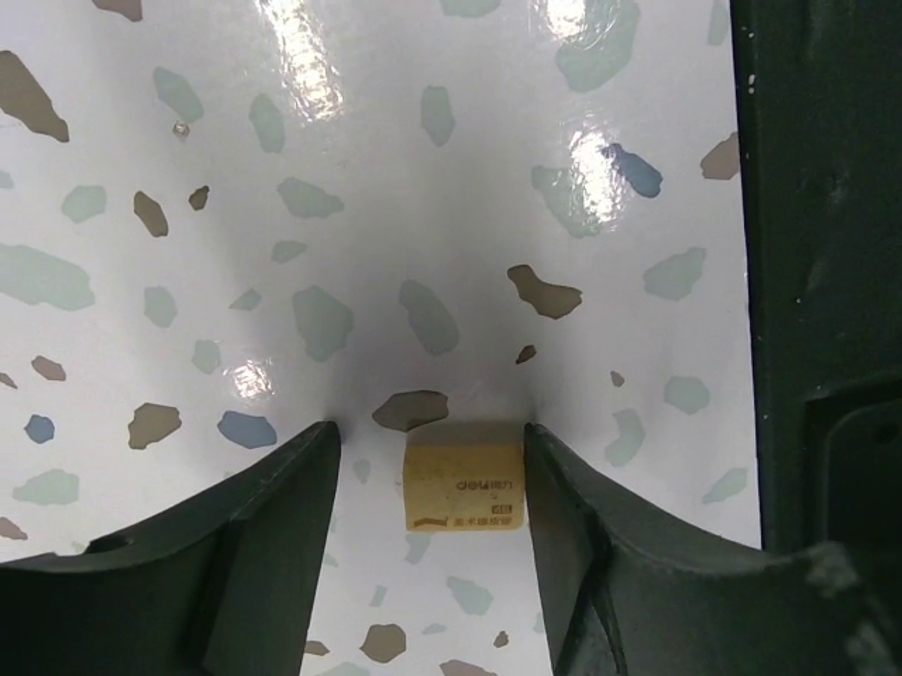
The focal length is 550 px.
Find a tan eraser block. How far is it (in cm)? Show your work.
Pixel: (465, 482)
Endpoints: (463, 426), (463, 530)
Size in pixels = 530 - 426 = 104 px
Actual size: about 2.8 cm
Depth = focal length * actual size / size in pixels = 550 * 2.8 / 104 = 14.8 cm
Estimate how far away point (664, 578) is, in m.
0.050
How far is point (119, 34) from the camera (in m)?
0.107
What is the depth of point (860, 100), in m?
0.113
